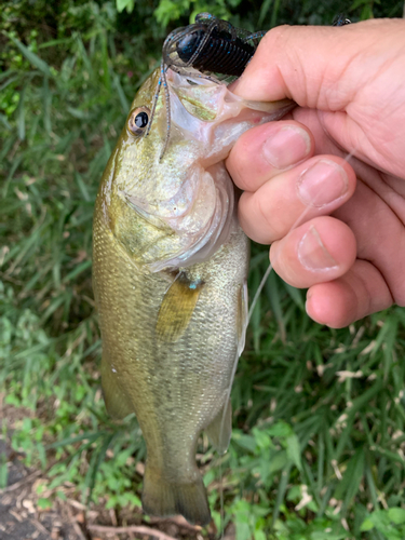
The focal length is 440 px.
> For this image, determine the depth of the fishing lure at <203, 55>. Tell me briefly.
About 13.2 centimetres from the camera.
